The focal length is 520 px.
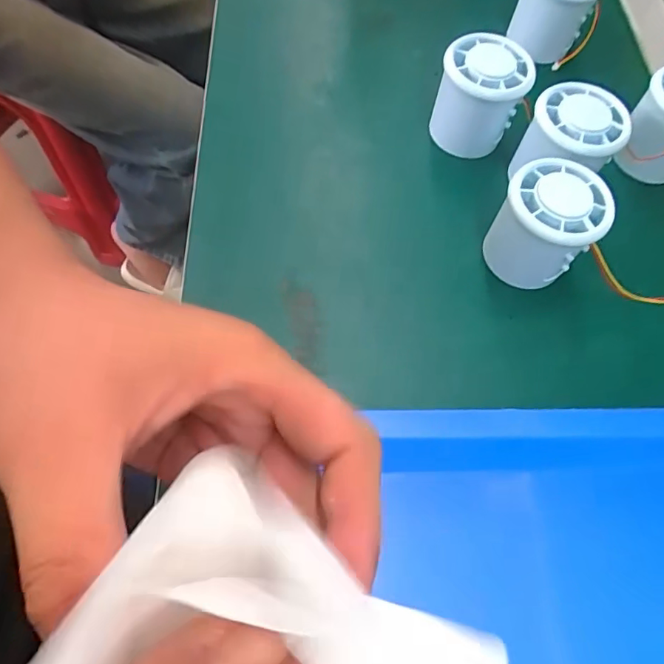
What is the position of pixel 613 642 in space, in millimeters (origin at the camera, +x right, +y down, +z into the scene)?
(134, 148, 246)

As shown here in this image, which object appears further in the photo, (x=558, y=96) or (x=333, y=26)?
(x=333, y=26)

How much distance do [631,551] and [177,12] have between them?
86.5 centimetres

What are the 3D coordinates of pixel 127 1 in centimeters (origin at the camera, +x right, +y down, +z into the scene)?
(-29.8, -48.2, 75.5)

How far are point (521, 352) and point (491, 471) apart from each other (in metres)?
0.09

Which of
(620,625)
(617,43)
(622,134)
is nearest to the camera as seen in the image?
(620,625)

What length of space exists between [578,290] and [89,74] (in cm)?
65.2

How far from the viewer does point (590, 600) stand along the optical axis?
25.3 centimetres

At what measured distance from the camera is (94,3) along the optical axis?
0.73 m

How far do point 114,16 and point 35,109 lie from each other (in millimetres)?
179

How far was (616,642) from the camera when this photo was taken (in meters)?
0.25

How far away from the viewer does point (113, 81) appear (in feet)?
2.18

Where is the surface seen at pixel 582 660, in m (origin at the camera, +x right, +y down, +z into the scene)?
(0.118, 0.155, 0.245)

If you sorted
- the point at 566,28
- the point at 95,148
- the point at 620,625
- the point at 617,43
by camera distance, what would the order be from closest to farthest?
the point at 620,625 < the point at 566,28 < the point at 617,43 < the point at 95,148

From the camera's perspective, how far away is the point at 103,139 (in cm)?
73.0

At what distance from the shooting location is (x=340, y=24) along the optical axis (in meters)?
0.41

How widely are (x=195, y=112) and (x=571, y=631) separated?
0.66 meters

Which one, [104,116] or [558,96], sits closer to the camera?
[558,96]

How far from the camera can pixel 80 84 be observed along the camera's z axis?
665mm

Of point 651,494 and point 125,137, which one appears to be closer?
point 651,494

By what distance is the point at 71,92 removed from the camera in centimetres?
67.2

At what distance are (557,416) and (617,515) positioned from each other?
5.9cm

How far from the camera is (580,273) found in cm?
31.8
